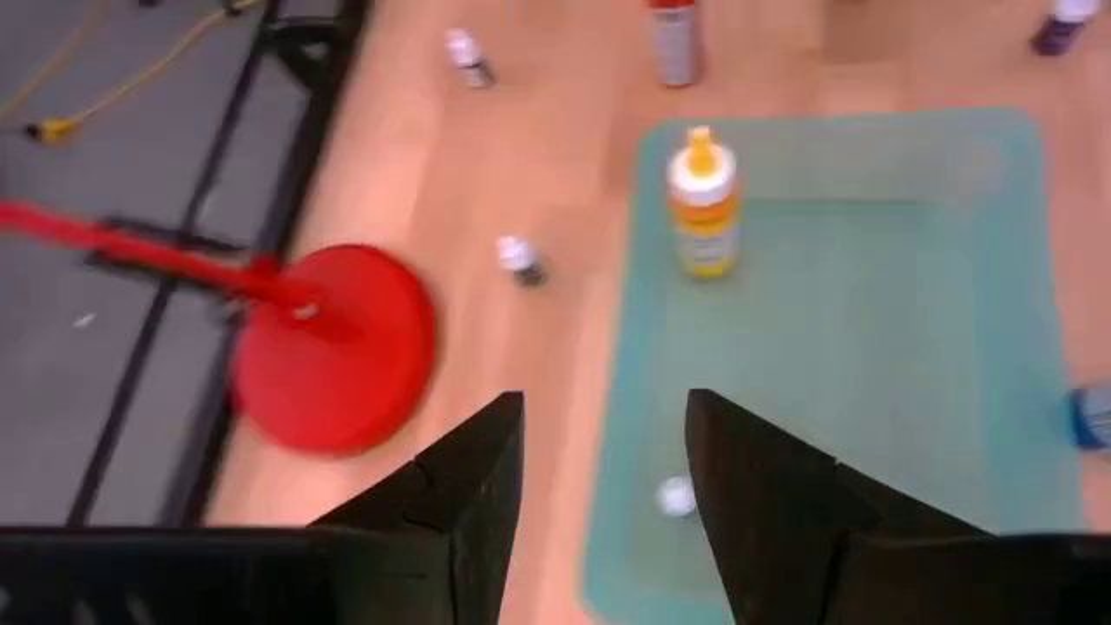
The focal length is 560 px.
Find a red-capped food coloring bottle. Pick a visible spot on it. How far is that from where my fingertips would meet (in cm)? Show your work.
Where the fingertips would meet: pixel (613, 416), depth: about 11.0 cm
Red-capped food coloring bottle: pixel (677, 33), depth: about 35.3 cm
Forward = object depth - fingertip depth = 35.3 - 11.0 = 24.3 cm
Right of the fingertips: about 6.4 cm
Down from the fingertips: about -19.9 cm
Total distance = sqrt(forward^2 + right^2 + down^2) = sqrt(24.3^2 + 6.4^2 + (-19.9)^2) = 32.1 cm
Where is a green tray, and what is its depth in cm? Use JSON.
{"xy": [874, 330], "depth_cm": 30.7}
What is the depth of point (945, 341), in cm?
29.6
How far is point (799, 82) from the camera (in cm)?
37.3
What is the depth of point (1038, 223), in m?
0.304
